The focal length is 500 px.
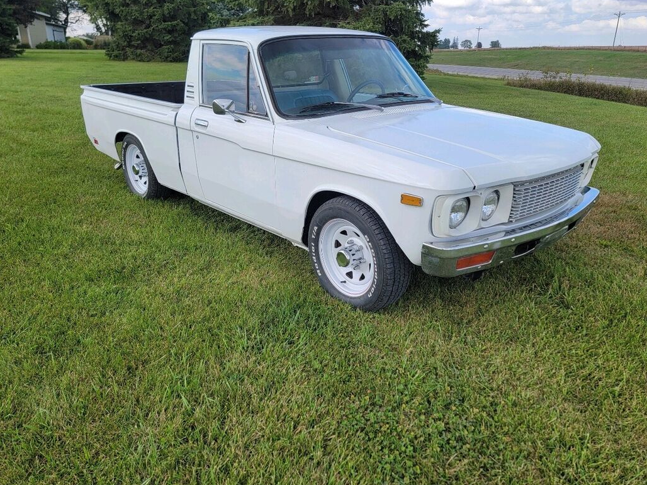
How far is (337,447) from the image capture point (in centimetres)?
234

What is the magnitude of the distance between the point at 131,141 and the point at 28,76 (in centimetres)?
1623

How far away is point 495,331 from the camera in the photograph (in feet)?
10.6

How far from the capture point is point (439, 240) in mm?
2861

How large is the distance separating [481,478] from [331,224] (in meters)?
1.79

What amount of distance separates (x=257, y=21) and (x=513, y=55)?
190 feet

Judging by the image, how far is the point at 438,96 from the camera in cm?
1649

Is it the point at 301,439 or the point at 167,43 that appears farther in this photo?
the point at 167,43

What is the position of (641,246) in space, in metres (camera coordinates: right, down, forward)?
(2.92, 0.03, 4.52)

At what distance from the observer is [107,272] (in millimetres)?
3902

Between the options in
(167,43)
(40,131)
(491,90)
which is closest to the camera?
(40,131)

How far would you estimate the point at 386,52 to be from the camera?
14.5 ft

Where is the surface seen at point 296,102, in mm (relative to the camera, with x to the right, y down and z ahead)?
(-200, -1050, 3747)

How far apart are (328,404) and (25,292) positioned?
242 centimetres

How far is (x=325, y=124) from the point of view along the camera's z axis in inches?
138

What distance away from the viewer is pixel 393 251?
3.09 m

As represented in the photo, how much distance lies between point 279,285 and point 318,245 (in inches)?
18.3

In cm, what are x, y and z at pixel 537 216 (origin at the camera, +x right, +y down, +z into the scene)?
(141, -17, 327)

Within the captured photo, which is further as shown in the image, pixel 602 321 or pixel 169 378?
pixel 602 321

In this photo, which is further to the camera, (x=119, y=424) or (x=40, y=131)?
(x=40, y=131)

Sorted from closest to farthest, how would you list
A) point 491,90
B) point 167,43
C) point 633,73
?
point 491,90 < point 167,43 < point 633,73

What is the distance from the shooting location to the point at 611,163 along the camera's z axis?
294 inches

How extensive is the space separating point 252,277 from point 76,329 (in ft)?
4.08
